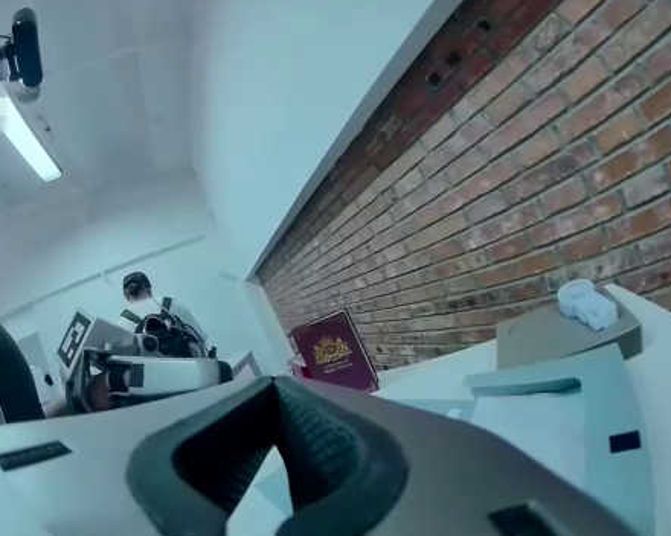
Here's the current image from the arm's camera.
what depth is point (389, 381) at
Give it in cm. 56.7 cm
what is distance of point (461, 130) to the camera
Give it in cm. 52.3 cm
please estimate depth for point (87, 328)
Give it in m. 0.131 m
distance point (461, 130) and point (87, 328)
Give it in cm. 78.9 cm
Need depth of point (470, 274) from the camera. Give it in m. 0.668 m
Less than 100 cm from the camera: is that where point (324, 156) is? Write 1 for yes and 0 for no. 1
